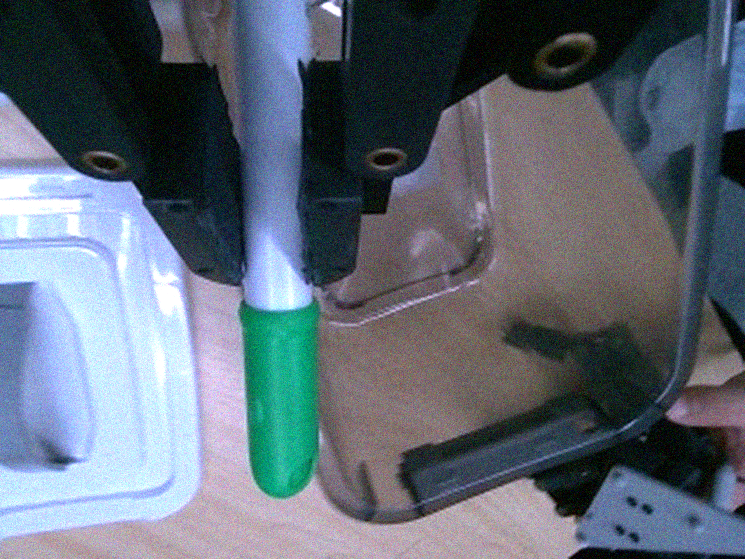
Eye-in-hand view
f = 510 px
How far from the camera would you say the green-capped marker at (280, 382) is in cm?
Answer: 11.4 cm
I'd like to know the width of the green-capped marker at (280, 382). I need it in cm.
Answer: 1.7 cm
